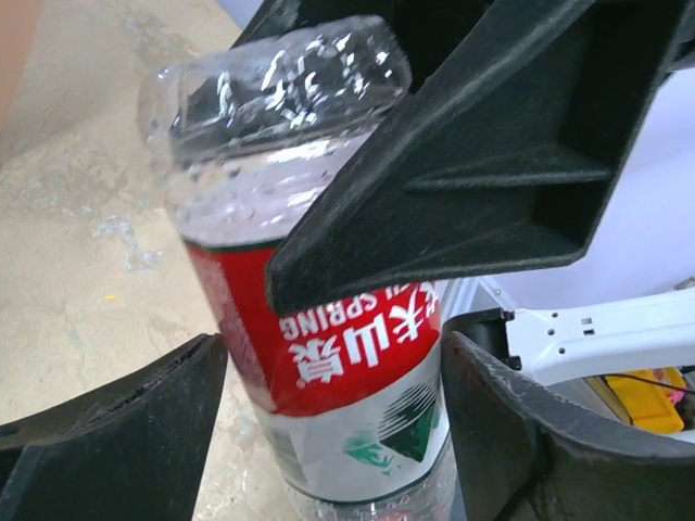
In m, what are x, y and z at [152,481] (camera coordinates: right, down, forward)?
(-0.039, 0.045, 0.094)

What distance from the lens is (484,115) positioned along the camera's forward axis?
0.09 metres

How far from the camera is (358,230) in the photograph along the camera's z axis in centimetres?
9.2

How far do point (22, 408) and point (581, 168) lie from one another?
13.93 inches

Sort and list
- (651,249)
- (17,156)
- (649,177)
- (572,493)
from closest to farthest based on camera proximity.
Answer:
(572,493) → (17,156) → (649,177) → (651,249)

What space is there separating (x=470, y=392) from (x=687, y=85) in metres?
0.56

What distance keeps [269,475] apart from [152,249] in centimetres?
22.0

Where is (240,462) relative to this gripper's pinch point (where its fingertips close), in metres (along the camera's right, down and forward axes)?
(-0.082, 0.140, 0.231)

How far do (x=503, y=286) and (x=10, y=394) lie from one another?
2.127 ft

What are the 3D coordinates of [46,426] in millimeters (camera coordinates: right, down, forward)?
(-49, 27, 76)

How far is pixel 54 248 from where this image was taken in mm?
361

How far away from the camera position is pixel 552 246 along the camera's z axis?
0.372 feet

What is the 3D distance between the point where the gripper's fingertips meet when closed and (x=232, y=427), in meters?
0.28

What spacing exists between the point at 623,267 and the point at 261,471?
22.04 inches

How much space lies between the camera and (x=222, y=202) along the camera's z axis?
3.72 inches

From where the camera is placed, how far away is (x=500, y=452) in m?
0.09

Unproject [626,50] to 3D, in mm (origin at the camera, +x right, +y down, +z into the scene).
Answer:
(55, -41, 90)

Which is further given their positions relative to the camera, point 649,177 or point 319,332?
point 649,177

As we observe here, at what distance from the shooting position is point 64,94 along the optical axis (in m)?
0.42

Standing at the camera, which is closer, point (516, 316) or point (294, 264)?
point (294, 264)

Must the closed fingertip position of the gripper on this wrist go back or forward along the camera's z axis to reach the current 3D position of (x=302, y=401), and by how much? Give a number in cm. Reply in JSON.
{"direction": "back", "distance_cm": 3.3}

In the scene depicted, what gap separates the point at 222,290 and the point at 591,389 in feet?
2.72

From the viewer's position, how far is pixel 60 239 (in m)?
0.37

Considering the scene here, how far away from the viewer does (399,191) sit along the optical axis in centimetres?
9.2

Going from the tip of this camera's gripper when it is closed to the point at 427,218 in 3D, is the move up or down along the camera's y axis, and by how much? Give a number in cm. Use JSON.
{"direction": "up", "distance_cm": 3.4}

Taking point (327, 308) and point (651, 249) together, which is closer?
point (327, 308)

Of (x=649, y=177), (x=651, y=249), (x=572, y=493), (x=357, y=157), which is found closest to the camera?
(x=572, y=493)
